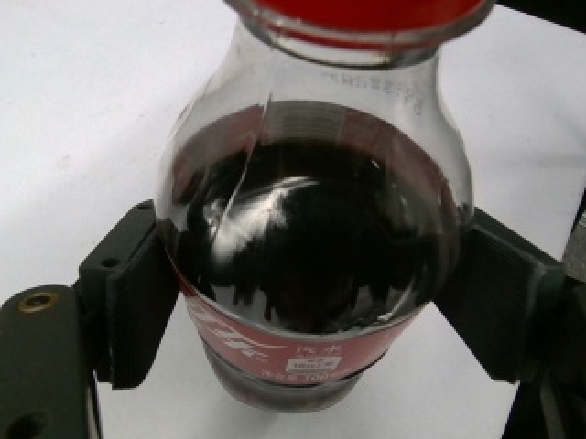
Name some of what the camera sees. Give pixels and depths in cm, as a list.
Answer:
- small cola bottle (310, 240): 6.1 cm

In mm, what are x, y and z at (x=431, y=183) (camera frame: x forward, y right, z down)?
(69, 24, -6)

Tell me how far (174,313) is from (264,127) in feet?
0.520

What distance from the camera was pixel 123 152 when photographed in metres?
0.250

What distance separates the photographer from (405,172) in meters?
0.065

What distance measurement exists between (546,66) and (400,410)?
1.045 ft

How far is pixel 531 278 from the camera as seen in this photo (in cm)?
6.6

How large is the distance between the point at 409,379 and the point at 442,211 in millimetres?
146

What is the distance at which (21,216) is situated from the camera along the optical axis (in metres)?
0.217

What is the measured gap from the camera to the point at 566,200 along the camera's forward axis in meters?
0.264

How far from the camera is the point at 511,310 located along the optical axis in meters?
0.072

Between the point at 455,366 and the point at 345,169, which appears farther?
the point at 455,366

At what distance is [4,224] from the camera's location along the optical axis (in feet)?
0.700

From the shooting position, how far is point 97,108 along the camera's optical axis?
26.9 cm

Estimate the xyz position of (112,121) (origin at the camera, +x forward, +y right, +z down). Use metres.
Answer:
(0.263, -0.123, -0.067)

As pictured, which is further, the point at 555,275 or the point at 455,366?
the point at 455,366

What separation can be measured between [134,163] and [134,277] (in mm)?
198
